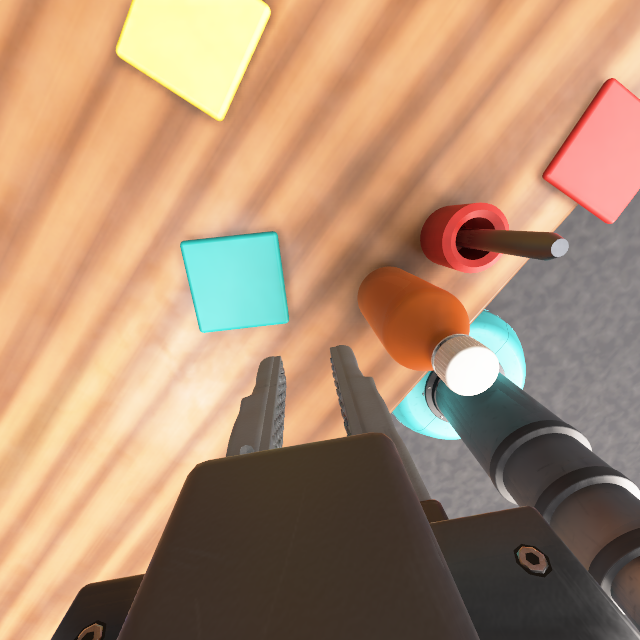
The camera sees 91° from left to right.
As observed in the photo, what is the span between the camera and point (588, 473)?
409mm

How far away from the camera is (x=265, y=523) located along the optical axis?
0.118ft

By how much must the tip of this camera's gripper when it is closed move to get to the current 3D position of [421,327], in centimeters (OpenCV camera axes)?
(6.8, -1.9, 2.5)

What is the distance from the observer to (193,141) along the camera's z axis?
0.885 feet

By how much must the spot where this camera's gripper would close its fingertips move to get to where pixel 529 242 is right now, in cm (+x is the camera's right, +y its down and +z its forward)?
(13.0, -7.0, 2.0)

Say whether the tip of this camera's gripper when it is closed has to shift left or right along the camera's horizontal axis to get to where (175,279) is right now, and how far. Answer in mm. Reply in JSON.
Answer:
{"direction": "left", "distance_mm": 132}

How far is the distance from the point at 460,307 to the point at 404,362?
1.99 inches

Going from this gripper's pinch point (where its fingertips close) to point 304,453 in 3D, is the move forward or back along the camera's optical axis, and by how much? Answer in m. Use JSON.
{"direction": "back", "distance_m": 0.121}

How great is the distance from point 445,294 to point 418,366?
0.164 feet

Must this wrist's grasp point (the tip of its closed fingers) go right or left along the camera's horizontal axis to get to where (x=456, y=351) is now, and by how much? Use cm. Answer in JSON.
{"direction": "right", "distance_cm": 7.4}

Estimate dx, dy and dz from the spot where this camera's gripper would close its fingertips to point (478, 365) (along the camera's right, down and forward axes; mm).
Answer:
(85, -1, -9)

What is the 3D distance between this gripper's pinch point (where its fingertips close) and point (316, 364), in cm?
17.4

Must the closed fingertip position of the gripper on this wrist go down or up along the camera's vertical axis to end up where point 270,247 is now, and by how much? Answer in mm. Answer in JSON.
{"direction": "up", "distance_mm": 91}

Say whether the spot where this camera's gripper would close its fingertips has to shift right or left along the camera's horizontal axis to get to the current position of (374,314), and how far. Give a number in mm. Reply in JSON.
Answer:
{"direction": "right", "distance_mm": 48}

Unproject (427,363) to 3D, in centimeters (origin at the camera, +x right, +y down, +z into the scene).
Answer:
(6.6, 2.7, 19.5)

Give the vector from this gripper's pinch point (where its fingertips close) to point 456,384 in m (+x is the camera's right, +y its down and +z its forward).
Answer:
(0.075, 0.009, -0.007)

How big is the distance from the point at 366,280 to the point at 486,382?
0.160m

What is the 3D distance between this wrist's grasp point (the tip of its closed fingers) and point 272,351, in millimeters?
170

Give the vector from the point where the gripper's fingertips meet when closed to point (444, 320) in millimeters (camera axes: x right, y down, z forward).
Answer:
(81, -24, 22)

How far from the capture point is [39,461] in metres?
0.355
